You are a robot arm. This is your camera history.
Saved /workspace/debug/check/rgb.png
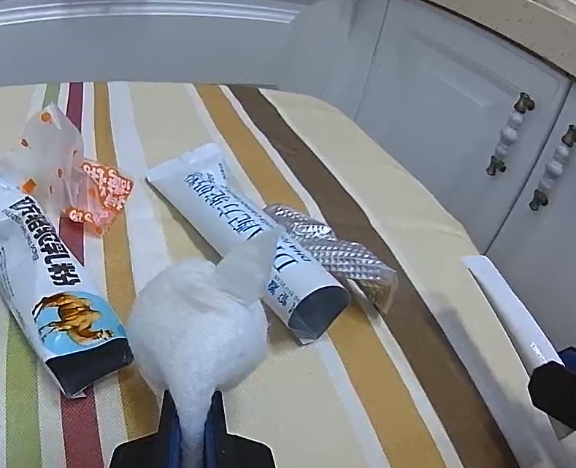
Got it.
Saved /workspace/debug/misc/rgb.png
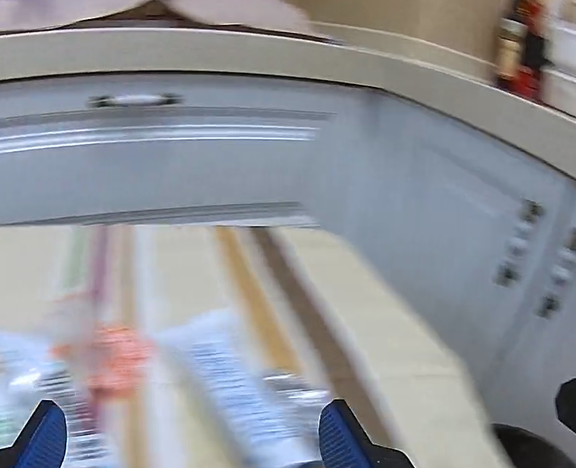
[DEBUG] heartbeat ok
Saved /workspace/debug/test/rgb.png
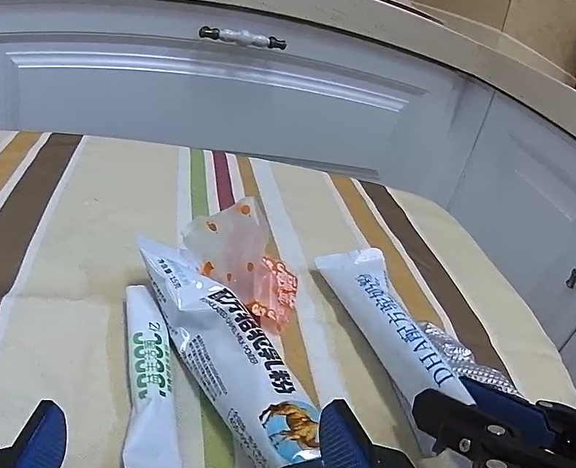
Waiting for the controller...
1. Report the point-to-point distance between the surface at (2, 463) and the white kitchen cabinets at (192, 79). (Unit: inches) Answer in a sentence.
The straight-line distance between the surface at (2, 463) and the white kitchen cabinets at (192, 79) is 22.8 inches.
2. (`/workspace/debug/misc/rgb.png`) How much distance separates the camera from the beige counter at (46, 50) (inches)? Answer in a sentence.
The range from the camera to the beige counter at (46, 50) is 19.1 inches.
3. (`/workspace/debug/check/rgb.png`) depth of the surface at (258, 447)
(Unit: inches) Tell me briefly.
The depth of the surface at (258, 447) is 3.6 inches.
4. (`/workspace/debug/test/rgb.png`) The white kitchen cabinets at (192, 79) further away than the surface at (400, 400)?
Yes.
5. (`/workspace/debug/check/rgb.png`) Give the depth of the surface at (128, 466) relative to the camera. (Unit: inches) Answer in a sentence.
Relative to the camera, the surface at (128, 466) sits at a depth of 3.1 inches.
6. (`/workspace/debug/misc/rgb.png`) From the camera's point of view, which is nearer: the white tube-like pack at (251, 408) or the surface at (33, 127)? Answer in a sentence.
Comparing how far the white tube-like pack at (251, 408) and the surface at (33, 127) are from the camera, the nearer is the white tube-like pack at (251, 408).
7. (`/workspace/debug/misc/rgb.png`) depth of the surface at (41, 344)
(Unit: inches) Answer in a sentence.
The distance from the camera to the surface at (41, 344) comes out to 9.2 inches.
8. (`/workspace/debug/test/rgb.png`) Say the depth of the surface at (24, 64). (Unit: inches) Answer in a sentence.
Seen from the camera, the surface at (24, 64) lies at a depth of 19.3 inches.
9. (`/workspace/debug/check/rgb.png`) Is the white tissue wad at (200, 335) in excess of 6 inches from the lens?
No.
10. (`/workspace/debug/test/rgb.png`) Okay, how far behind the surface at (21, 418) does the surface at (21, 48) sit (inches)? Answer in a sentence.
The depth gap between the surface at (21, 418) and the farther surface at (21, 48) is 13.3 inches.
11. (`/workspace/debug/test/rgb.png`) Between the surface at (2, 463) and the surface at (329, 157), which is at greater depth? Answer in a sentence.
Of the surface at (2, 463) and the surface at (329, 157), the more distant from the viewpoint is the surface at (329, 157).
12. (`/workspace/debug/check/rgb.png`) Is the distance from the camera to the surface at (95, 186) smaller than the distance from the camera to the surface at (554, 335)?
Yes.
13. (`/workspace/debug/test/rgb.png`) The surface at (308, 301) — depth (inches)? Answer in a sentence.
As far as I can tell, the surface at (308, 301) is 9.9 inches from the camera.
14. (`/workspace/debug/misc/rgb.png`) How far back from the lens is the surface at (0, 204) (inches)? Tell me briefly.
The scene depth at the surface at (0, 204) is 21.8 inches.
